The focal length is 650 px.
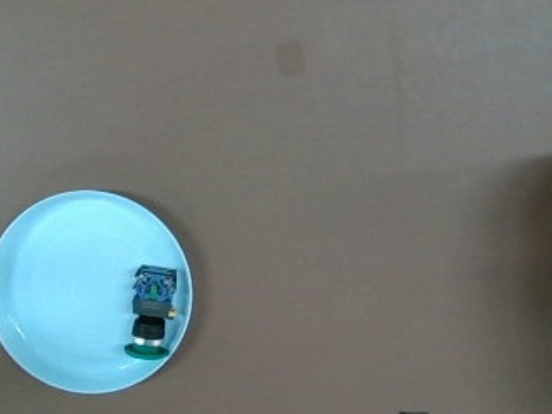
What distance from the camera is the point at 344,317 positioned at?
60.3cm

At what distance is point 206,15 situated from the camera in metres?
0.568

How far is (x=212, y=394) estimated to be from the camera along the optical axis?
0.608 meters

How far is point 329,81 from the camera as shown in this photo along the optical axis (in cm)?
57.8

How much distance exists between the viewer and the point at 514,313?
60.7 cm

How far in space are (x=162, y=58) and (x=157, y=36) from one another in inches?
0.78

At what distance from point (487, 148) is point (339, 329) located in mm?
210

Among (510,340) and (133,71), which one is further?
(510,340)

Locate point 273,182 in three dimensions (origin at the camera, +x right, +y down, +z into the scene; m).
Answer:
(-0.003, -0.022, 0.587)

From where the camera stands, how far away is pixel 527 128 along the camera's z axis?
23.11 inches

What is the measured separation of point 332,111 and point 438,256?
0.162 metres

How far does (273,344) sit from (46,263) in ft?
0.722

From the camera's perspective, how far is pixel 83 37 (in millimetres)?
567

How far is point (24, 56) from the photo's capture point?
0.568m

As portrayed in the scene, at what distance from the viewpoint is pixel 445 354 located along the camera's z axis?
60.9cm

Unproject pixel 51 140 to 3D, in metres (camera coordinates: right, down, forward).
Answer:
(-0.203, -0.060, 0.577)

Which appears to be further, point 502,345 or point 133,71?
point 502,345

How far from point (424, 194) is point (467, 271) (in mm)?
81

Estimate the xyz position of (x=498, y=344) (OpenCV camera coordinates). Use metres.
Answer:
(0.203, 0.125, 0.609)

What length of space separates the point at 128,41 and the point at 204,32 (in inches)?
2.67
